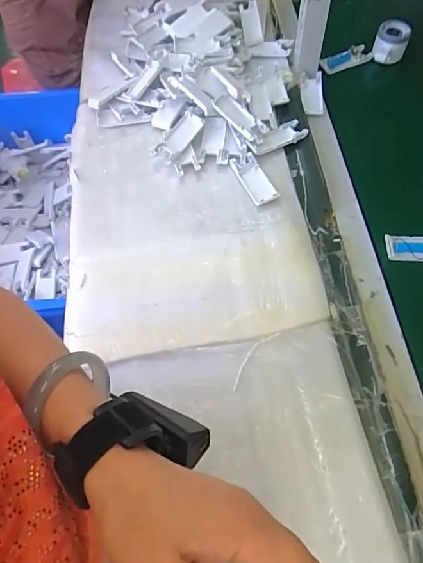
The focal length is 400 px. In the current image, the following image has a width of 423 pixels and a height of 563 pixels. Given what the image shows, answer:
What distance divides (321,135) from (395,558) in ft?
2.020

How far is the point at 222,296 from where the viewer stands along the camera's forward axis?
0.555 m

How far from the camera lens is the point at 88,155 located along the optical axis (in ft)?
2.305

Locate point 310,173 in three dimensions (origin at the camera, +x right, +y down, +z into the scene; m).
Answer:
(0.162, -0.178, 0.658)

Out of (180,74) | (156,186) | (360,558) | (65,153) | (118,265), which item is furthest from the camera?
(65,153)

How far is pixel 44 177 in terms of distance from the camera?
1.026 meters

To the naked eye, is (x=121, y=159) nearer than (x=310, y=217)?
No

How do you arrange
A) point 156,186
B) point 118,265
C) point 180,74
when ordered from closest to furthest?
point 118,265 < point 156,186 < point 180,74

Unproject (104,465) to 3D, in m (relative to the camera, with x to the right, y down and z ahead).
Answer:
(-0.059, 0.101, 0.220)

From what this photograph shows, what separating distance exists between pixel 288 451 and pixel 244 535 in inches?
11.55

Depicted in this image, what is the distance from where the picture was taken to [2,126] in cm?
93.7

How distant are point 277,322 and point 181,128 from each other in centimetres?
38.4

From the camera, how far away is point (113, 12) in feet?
3.128

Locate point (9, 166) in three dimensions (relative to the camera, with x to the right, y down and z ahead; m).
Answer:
(-0.489, -0.278, 0.970)

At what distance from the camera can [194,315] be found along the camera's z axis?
0.544 meters

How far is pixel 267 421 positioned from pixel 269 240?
0.259 metres

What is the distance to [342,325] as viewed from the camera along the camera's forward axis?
535mm

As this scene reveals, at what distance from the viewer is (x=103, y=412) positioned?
0.793 ft

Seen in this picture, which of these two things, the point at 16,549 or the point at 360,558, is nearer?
the point at 16,549

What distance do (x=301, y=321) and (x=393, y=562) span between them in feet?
0.892

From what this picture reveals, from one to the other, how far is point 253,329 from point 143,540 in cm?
36.0

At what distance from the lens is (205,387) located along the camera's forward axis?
19.95 inches

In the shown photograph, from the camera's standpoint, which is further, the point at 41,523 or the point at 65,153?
the point at 65,153
